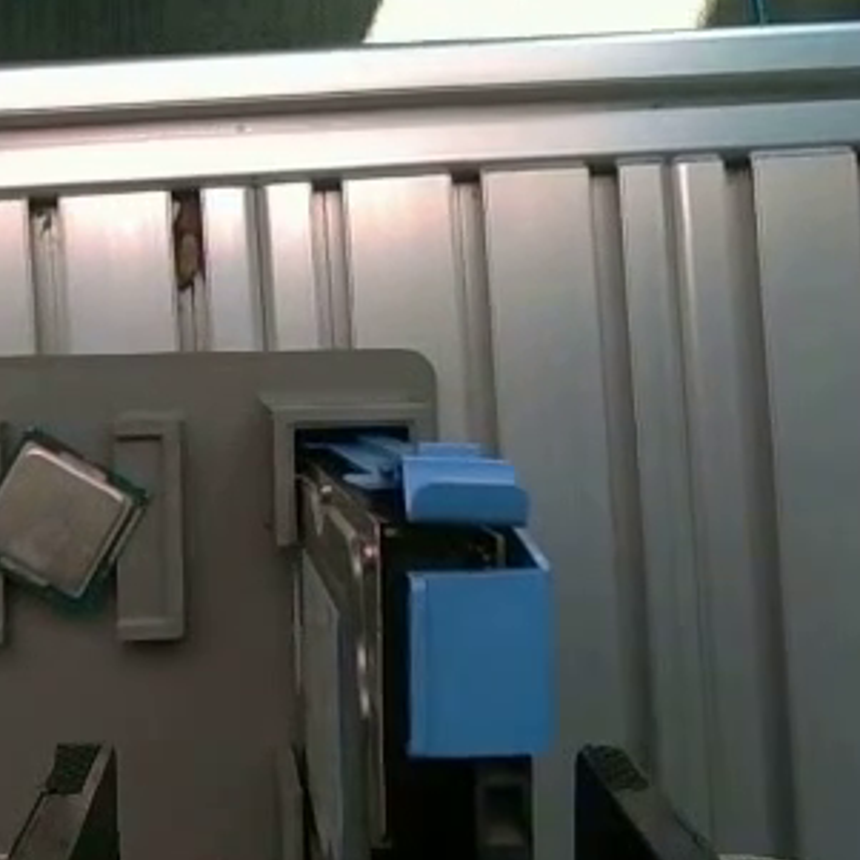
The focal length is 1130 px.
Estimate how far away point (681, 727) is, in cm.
32.3
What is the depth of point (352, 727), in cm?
17.5
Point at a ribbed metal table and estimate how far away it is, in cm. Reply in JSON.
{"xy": [801, 504], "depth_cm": 32.7}
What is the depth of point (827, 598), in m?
0.326
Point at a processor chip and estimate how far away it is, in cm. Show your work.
Pixel: (52, 515)
Edge pixels: (23, 578), (89, 465)
Span in the image = √((89 − 23)² + (578 − 465)²) = 131 px
True span ≈ 3.5 cm
Distance = focal length × true span ÷ span in the image = 1130 × 3.5 ÷ 131 = 30.2 cm
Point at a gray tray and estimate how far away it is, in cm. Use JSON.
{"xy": [232, 392], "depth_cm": 31.0}
